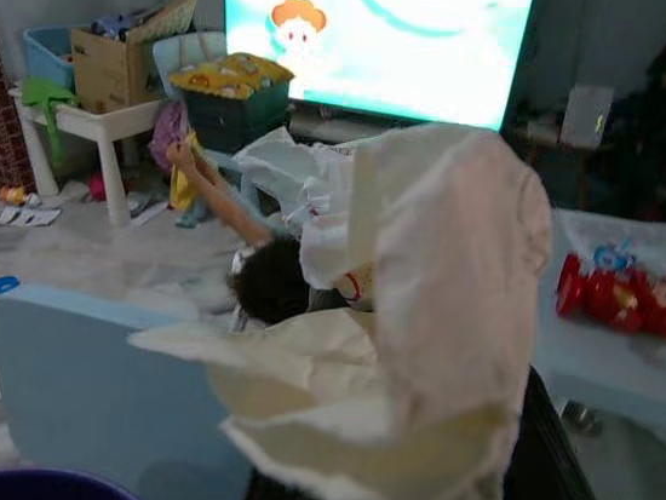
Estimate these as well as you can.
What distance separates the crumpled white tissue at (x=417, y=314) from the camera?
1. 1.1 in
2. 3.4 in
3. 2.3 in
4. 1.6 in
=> 3. 2.3 in
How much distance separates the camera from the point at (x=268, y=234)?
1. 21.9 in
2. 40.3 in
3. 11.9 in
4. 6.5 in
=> 2. 40.3 in
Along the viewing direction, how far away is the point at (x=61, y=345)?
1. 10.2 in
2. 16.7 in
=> 2. 16.7 in
